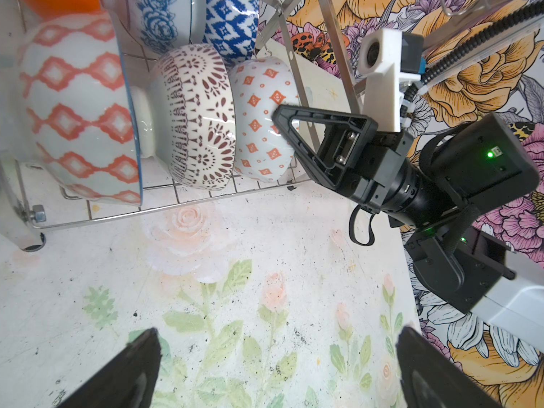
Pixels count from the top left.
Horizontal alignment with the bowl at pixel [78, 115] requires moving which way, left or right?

Left.

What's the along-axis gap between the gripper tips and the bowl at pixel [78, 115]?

6.3 cm.

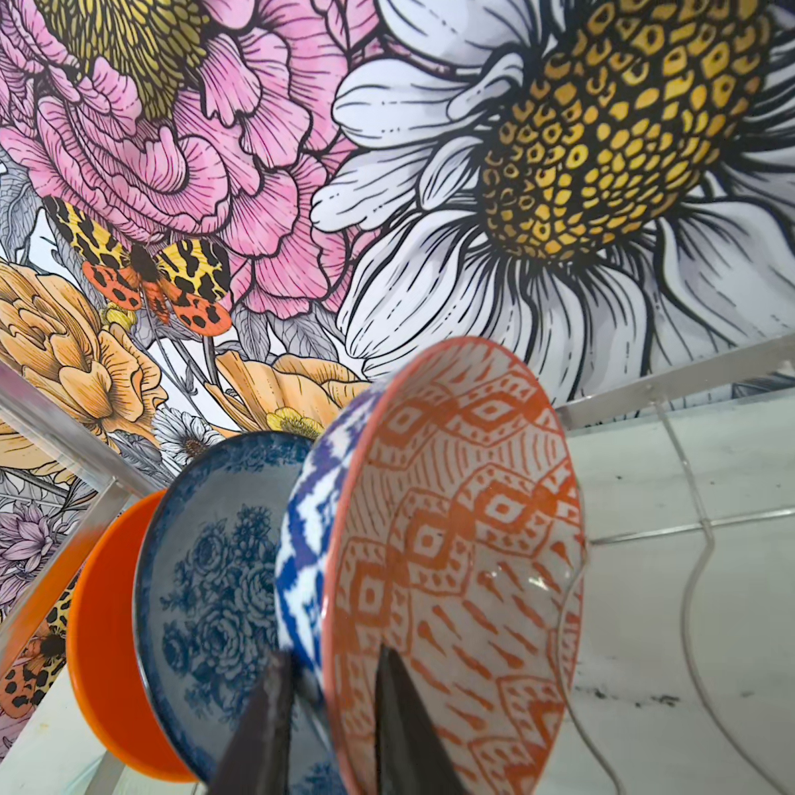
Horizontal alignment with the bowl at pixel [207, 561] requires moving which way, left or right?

Left.

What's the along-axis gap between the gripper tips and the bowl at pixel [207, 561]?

7.8 cm.

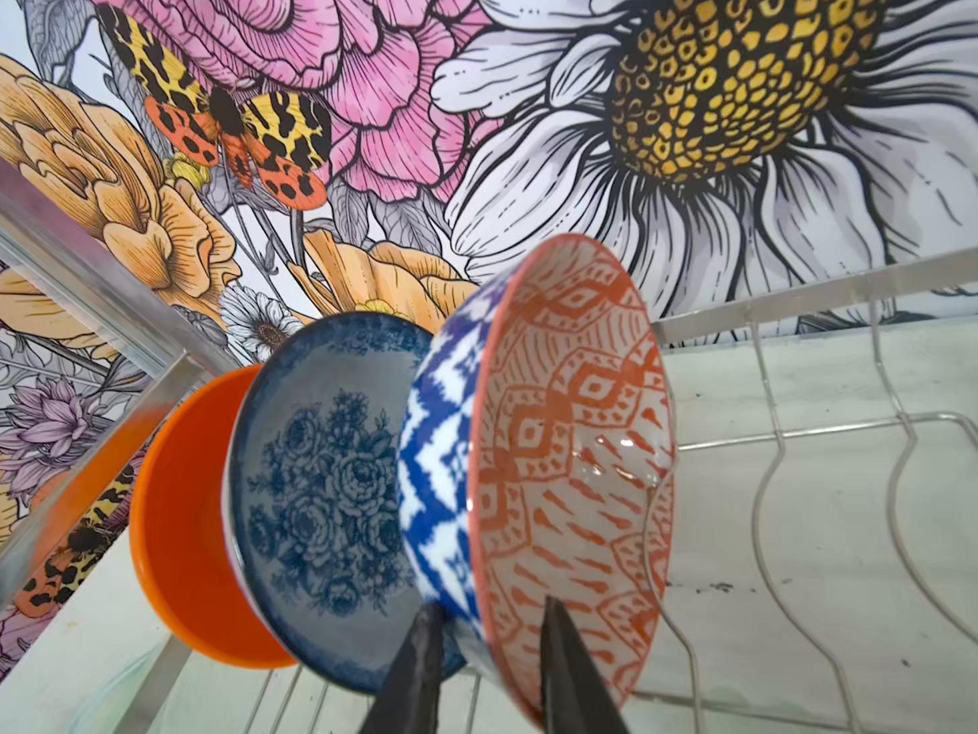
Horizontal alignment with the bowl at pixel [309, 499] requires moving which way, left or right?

Left.

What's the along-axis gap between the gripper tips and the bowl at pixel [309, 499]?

7.1 cm.

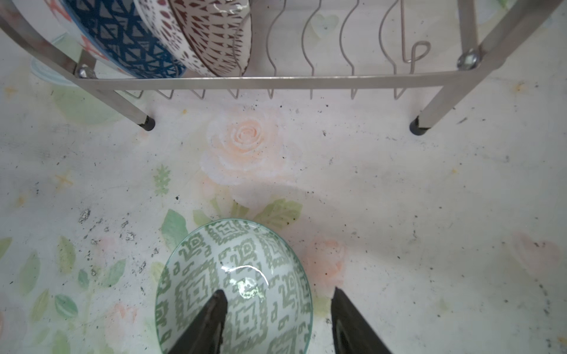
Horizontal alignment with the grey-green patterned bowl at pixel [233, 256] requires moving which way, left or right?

Left.

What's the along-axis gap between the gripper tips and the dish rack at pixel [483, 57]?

7.7 cm.

